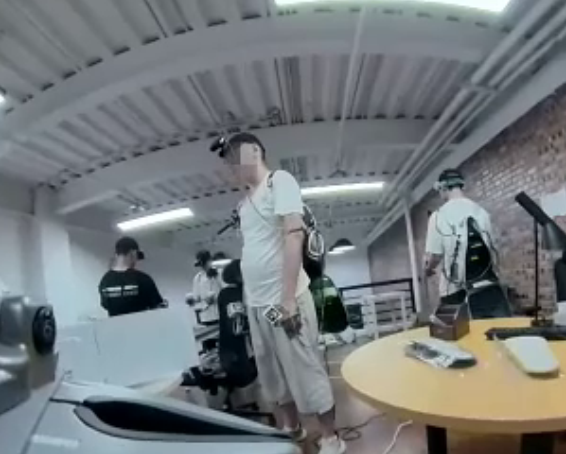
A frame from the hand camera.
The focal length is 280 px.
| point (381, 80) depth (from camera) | 2.88 m |
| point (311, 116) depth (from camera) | 3.54 m |
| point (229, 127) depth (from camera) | 3.67 m |
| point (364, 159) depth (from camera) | 4.61 m |
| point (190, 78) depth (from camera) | 2.73 m |
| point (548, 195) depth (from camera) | 1.81 m |
